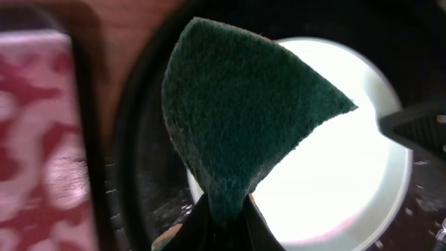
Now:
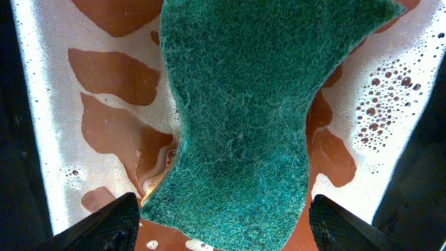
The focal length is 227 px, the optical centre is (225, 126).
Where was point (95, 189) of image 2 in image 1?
out of view
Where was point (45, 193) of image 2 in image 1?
out of view
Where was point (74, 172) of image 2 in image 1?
out of view
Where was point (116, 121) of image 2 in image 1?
out of view
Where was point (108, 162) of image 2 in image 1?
out of view
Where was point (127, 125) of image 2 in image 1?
out of view
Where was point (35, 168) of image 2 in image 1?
out of view
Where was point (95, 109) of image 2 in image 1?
out of view
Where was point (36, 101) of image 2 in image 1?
out of view
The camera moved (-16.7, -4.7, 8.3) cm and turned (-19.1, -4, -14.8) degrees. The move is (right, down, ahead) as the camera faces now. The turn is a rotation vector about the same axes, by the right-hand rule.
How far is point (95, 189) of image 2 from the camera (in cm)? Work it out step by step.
In image 1: out of view, so can't triangulate
Estimated depth: about 11.9 cm
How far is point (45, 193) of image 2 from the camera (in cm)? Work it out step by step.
In image 1: out of view, so can't triangulate
Estimated depth: about 11.8 cm
